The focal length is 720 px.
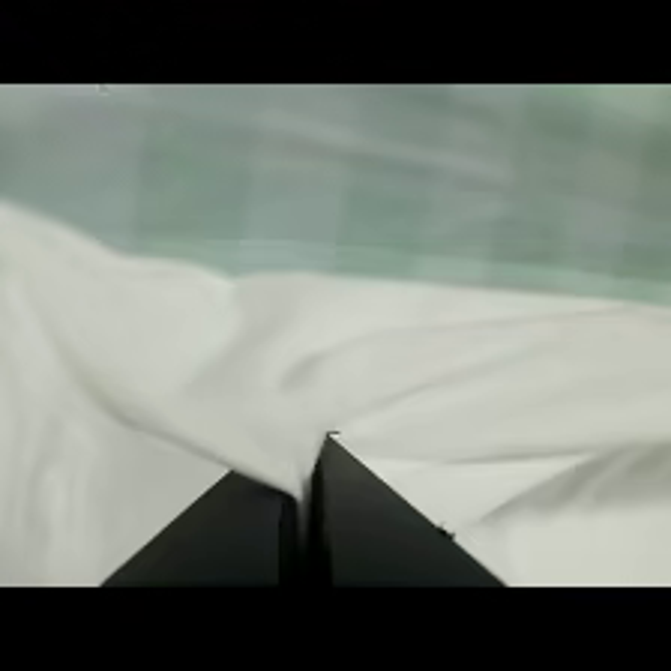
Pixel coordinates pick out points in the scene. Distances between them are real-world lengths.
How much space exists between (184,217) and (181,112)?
0.111ft

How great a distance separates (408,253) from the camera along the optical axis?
28.7cm

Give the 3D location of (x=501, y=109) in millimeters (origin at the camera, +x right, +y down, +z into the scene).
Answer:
(76, -96, 290)

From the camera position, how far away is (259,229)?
0.256 metres

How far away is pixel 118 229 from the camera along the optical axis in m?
0.234

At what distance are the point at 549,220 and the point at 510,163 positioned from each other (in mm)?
35

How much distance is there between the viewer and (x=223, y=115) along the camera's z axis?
0.239 m

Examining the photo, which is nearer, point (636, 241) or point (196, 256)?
point (196, 256)

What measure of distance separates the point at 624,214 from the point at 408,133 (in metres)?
0.127

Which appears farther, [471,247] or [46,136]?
[471,247]

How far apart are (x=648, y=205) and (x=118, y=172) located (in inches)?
9.74

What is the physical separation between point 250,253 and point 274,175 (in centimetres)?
2.9

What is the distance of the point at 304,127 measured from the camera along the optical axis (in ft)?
0.830

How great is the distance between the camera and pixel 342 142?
261mm

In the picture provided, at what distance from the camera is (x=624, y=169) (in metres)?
0.329

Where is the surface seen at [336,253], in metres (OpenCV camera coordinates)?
(0.009, -0.036, 0.273)

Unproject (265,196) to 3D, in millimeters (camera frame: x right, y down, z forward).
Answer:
(-17, -53, 254)

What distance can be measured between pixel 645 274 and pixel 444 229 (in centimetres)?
12.6

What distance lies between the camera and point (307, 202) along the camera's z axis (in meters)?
0.261

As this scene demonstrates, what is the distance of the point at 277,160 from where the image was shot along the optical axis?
252mm

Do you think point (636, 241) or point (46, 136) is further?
point (636, 241)
